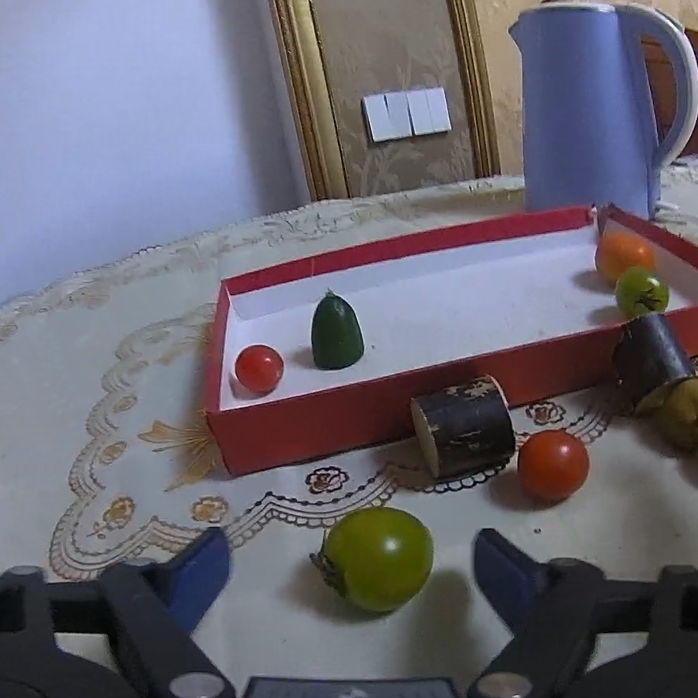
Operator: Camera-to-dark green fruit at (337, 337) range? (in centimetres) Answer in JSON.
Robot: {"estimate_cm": 28.6}
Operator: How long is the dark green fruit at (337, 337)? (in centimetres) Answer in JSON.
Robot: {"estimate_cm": 4.3}
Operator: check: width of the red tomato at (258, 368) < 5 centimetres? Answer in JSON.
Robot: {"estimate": true}
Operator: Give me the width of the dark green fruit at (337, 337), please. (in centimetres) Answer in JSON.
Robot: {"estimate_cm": 2.6}
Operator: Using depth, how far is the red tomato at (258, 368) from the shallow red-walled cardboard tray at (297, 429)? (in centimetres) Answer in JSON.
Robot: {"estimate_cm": 6.7}
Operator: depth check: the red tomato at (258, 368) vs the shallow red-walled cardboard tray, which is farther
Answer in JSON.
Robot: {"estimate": "red tomato"}
